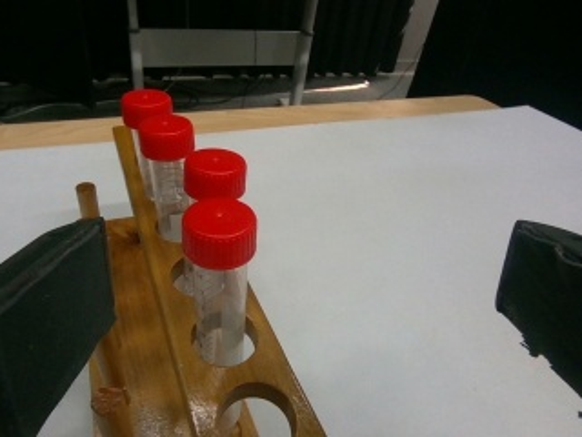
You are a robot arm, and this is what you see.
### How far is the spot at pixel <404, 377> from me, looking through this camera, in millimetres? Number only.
230

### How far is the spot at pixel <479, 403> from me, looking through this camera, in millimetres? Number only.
225

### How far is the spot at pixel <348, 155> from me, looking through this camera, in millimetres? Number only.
432

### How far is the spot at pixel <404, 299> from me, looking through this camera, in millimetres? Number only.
278

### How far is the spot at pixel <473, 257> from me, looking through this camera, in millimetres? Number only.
328

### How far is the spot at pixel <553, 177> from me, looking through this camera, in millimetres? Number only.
468

